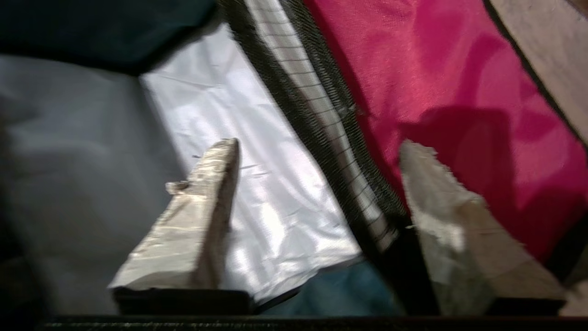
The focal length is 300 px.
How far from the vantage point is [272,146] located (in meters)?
0.254
